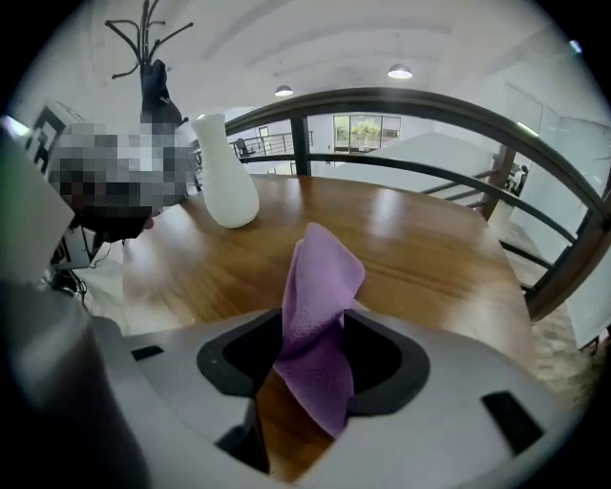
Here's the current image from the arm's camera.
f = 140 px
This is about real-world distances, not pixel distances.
(1) Measure how far the spot at pixel [417, 186] and the spot at pixel [304, 118] are from each other.
Solution: 1690 millimetres
(2) Is the spot at pixel [186, 238] more distant from the camera than 110 millimetres? Return a boolean.
Solution: true
(3) Relative to the camera, is the spot at pixel [304, 118] nearer than the spot at pixel [417, 186]? Return a boolean.
Solution: true
(4) What's the depth of the spot at pixel [233, 269] in this frame?
Solution: 184 millimetres
(5) What distance is the spot at pixel [378, 280] from the camera at?
Solution: 155 millimetres
(6) distance the spot at pixel [359, 213] and the spot at pixel [378, 280]
Solution: 152 millimetres
(7) quick q: the spot at pixel [406, 143] under 3000 millimetres from the cam? Return a boolean.
Solution: true
